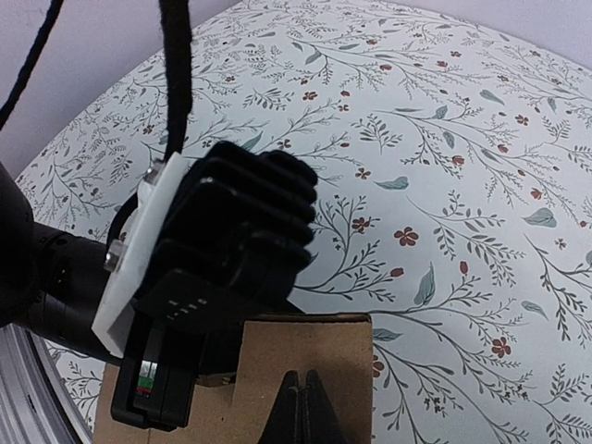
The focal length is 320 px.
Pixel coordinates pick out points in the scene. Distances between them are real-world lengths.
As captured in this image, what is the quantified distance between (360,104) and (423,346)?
0.24 meters

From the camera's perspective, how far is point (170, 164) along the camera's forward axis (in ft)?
0.22

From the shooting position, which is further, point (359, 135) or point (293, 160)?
point (359, 135)

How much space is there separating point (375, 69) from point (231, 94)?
17.8 cm

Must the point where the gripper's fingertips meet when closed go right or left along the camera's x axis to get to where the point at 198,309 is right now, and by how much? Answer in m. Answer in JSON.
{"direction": "left", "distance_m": 0.022}

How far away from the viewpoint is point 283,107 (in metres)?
0.33

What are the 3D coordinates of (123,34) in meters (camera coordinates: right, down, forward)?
(-0.341, -0.363, 0.481)

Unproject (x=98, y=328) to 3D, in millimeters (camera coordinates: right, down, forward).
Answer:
(-62, 34, 81)

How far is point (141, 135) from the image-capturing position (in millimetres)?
360

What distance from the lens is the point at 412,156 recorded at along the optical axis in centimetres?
26.1

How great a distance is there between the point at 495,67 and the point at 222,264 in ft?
1.41

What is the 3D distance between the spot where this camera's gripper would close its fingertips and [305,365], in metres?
0.01

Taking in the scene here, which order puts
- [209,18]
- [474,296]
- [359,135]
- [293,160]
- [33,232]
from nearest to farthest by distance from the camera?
1. [293,160]
2. [33,232]
3. [474,296]
4. [359,135]
5. [209,18]

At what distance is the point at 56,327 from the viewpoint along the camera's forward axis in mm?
107

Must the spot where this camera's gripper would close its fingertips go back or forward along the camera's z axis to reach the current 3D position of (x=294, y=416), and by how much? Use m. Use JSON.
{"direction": "back", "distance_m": 0.027}

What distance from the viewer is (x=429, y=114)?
0.29 m

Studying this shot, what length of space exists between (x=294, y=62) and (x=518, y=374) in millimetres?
411

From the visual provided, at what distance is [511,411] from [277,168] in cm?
20.6

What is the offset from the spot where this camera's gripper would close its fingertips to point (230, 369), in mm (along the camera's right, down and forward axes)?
(-27, 6, 19)

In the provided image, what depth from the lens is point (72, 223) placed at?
0.30m

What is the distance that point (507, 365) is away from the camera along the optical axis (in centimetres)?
15.7

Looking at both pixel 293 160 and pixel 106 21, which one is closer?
pixel 293 160

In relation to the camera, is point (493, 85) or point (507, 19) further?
point (507, 19)

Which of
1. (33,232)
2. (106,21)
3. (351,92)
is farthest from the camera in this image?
(106,21)

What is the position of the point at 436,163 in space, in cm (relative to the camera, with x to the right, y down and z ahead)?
(12.0, -4.9, 25.3)

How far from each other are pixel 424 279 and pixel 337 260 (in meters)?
0.06

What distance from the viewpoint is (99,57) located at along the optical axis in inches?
18.39
